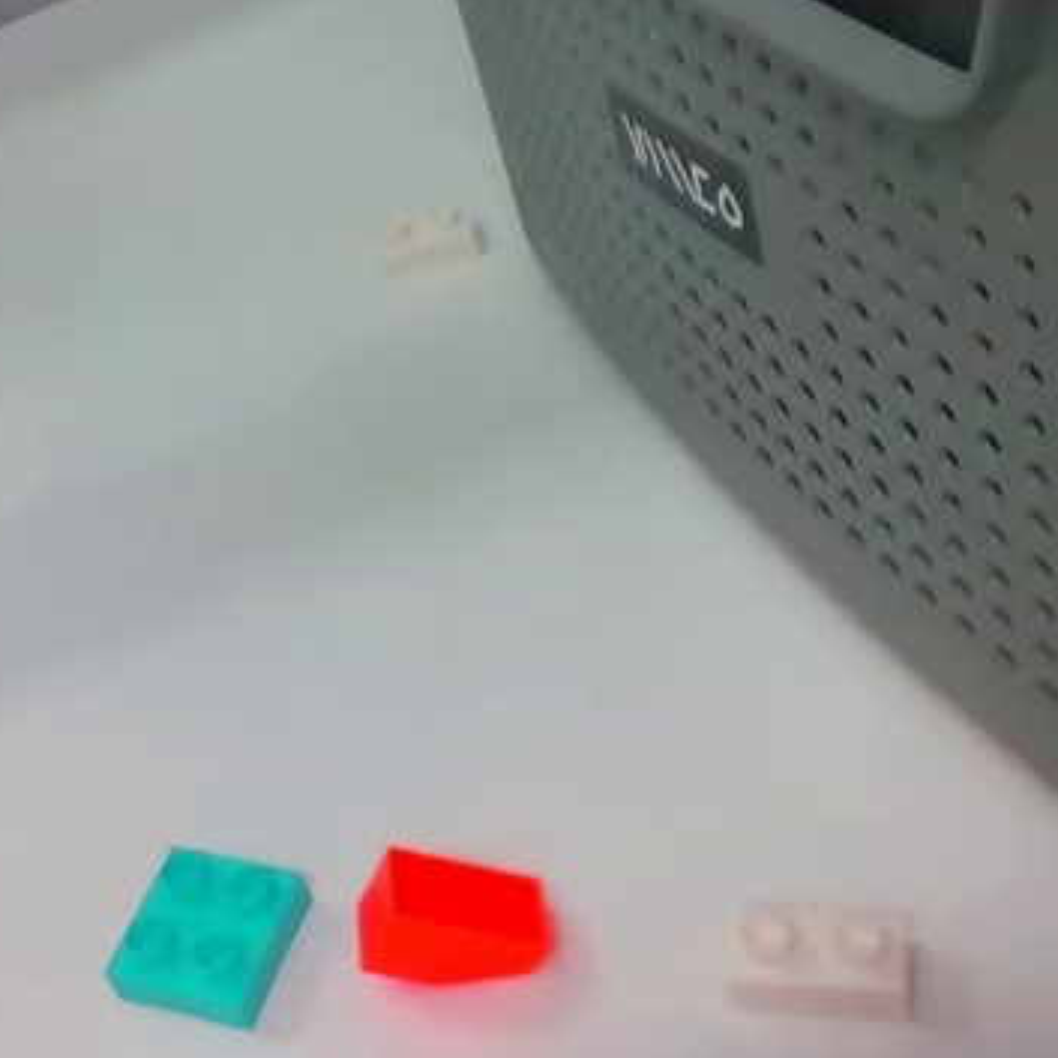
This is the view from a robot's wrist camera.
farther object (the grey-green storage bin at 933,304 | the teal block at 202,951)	The teal block.
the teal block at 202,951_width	32 millimeters.
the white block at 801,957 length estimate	31 millimeters.
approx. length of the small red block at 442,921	38 millimeters.
